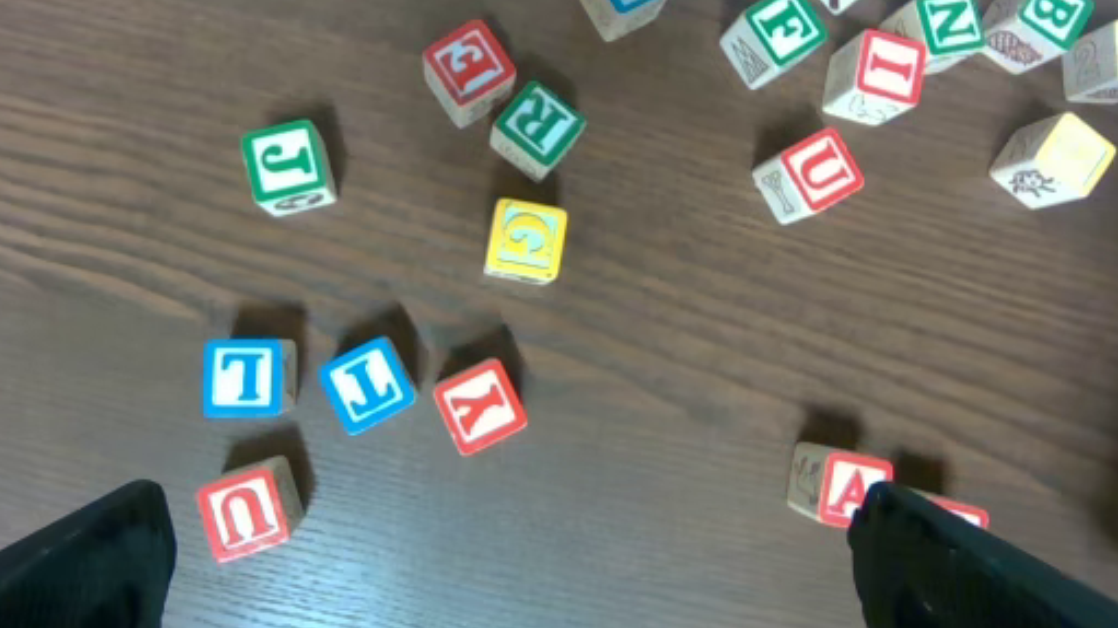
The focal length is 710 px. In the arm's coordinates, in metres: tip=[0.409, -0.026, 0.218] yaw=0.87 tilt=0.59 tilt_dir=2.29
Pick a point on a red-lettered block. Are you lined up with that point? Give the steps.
Red-lettered block: at (480, 403)
Going straight down, the gripper lands at: (454, 417)
Error right in the picture ≈ 0.010 m
Error up in the picture ≈ 0.005 m
Picture right, in the arm's axes = (cos(yaw), sin(yaw)) = (cos(0.87), sin(0.87)) = (0.645, 0.764)
Picture up, in the arm's axes = (-sin(yaw), cos(yaw)) = (-0.764, 0.645)
Move = error right × picture right + error up × picture up = 0.010 × (0.645, 0.764) + 0.005 × (-0.764, 0.645) = (0.003, 0.011) m
New position = tip + move = (0.409, -0.026) + (0.003, 0.011) = (0.412, -0.015) m
Length of the move = √(0.003² + 0.011²) = 0.011 m
Lined up (within 0.02 m)? 0.011 < 0.02, so yes
